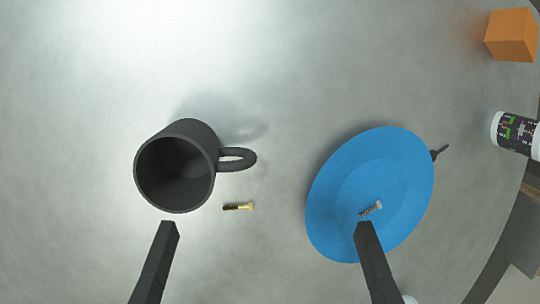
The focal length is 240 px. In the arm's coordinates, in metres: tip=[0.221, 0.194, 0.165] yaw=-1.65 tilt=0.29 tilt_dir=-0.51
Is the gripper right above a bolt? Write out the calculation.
Bolt: at (239, 207)
Going straight down, the gripper lands at: (250, 156)
Error right in the image ≈ -0.014 m
Error up in the image ≈ -0.059 m
Image right, in the arm's axes = (cos(yaw), sin(yaw)) = (cos(-1.65), sin(-1.65)) = (-0.079, -0.997)
Image up, in the arm's axes = (-sin(yaw), cos(yaw)) = (0.997, -0.079)
Move = error right · image right + error up · image up = -0.014 · (-0.079, -0.997) + (-0.059) · (0.997, -0.079) = (-0.058, 0.019) m
New position = tip + move = (0.221, 0.194) + (-0.058, 0.019) = (0.163, 0.213) m
Length of the move = √((-0.058)² + 0.019²) = 0.061 m
Lined up (within 0.02 m)? 0.061 ≥ 0.02, so no
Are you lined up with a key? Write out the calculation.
Key: at (437, 152)
Going straight down, the gripper lands at: (250, 156)
Error right in the image ≈ 0.275 m
Error up in the image ≈ -0.003 m
Image right, in the arm's axes = (cos(yaw), sin(yaw)) = (cos(-1.65), sin(-1.65)) = (-0.079, -0.997)
Image up, in the arm's axes = (-sin(yaw), cos(yaw)) = (0.997, -0.079)
Move = error right · image right + error up · image up = 0.275 · (-0.079, -0.997) + (-0.003) · (0.997, -0.079) = (-0.025, -0.274) m
New position = tip + move = (0.221, 0.194) + (-0.025, -0.274) = (0.196, -0.080) m
Length of the move = √((-0.025)² + (-0.274)²) = 0.275 m
Lined up (within 0.02 m)? 0.275 ≥ 0.02, so no
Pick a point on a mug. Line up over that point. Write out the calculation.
Mug: at (184, 165)
Going straight down, the gripper lands at: (250, 156)
Error right in the image ≈ -0.074 m
Error up in the image ≈ -0.007 m
Image right, in the arm's axes = (cos(yaw), sin(yaw)) = (cos(-1.65), sin(-1.65)) = (-0.079, -0.997)
Image up, in the arm's axes = (-sin(yaw), cos(yaw)) = (0.997, -0.079)
Move = error right · image right + error up · image up = -0.074 · (-0.079, -0.997) + (-0.007) · (0.997, -0.079) = (-0.001, 0.074) m
New position = tip + move = (0.221, 0.194) + (-0.001, 0.074) = (0.220, 0.268) m
Length of the move = √((-0.001)² + 0.074²) = 0.074 m
Already lined up (within 0.02 m)? 0.074 ≥ 0.02, so no
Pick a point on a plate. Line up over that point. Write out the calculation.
Plate: at (365, 181)
Going straight down, the gripper lands at: (250, 156)
Error right in the image ≈ 0.146 m
Error up in the image ≈ -0.038 m
Image right, in the arm's axes = (cos(yaw), sin(yaw)) = (cos(-1.65), sin(-1.65)) = (-0.079, -0.997)
Image up, in the arm's axes = (-sin(yaw), cos(yaw)) = (0.997, -0.079)
Move = error right · image right + error up · image up = 0.146 · (-0.079, -0.997) + (-0.038) · (0.997, -0.079) = (-0.049, -0.143) m
New position = tip + move = (0.221, 0.194) + (-0.049, -0.143) = (0.172, 0.051) m
Length of the move = √((-0.049)² + (-0.143)²) = 0.151 m
Already lined up (within 0.02 m)? 0.151 ≥ 0.02, so no
